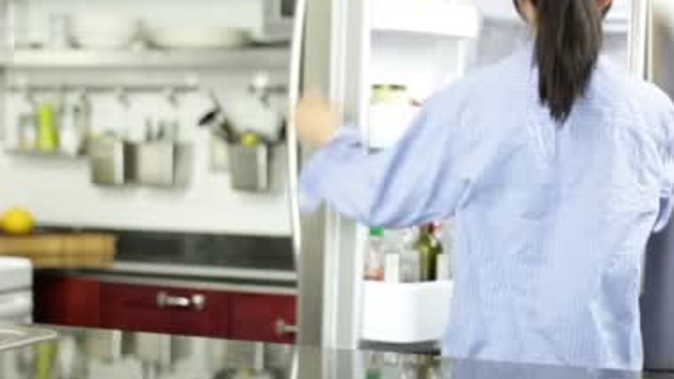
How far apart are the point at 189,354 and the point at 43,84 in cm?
285

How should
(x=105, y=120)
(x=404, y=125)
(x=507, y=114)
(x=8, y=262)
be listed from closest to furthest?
(x=507, y=114), (x=404, y=125), (x=8, y=262), (x=105, y=120)

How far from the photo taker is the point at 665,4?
297cm

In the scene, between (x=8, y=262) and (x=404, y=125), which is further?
(x=8, y=262)

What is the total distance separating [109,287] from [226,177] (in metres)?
0.66

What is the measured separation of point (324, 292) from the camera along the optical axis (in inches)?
121

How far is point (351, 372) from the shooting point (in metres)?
2.05

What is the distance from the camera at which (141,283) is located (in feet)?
13.3

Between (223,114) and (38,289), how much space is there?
809mm

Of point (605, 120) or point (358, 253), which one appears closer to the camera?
point (605, 120)

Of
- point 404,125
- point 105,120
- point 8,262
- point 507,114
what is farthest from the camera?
point 105,120

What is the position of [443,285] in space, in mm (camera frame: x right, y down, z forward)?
(239, 215, 3180)

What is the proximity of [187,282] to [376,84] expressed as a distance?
119 centimetres

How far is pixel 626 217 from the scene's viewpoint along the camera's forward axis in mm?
2466

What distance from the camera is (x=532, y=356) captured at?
2.46 m

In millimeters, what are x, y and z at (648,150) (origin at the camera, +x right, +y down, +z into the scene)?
(553, -70, 2529)

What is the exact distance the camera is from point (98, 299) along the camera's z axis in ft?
13.5

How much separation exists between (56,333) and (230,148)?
2.15 metres

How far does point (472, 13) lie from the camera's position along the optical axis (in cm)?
317

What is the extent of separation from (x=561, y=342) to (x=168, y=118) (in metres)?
2.44

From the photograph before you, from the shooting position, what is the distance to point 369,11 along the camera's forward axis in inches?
117

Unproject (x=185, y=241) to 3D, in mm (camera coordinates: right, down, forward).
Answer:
(-494, 168, 4604)

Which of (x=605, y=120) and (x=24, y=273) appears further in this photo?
(x=24, y=273)
